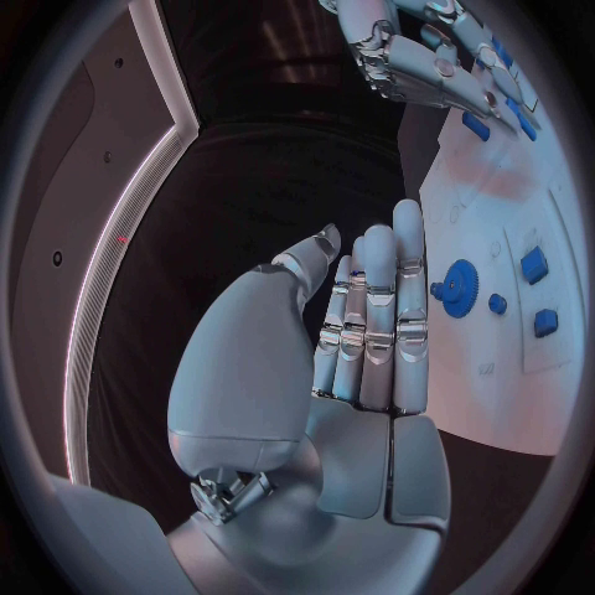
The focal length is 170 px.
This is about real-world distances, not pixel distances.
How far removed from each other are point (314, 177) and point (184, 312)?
2.780ft

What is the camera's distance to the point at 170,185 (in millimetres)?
925

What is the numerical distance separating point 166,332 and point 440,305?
993 mm

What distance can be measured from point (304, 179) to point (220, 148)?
0.712 m

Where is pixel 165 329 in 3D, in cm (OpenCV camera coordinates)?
(-66.6, 12.7, 66.8)

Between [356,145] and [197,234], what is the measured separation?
102.2cm

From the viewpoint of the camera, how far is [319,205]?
75.6 centimetres

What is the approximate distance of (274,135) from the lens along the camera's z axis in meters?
0.919

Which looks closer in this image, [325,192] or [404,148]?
[404,148]

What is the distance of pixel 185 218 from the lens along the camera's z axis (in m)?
0.809

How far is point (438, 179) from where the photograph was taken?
22.9 cm

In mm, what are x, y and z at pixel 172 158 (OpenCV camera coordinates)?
(-1072, -941, 987)

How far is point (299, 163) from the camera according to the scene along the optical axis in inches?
32.78

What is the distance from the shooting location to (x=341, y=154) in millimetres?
837

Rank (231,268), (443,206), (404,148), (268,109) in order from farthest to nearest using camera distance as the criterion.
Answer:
(268,109) → (231,268) → (404,148) → (443,206)

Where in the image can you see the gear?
(460, 289)

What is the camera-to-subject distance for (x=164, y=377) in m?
0.587

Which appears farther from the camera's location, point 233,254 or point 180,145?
point 180,145
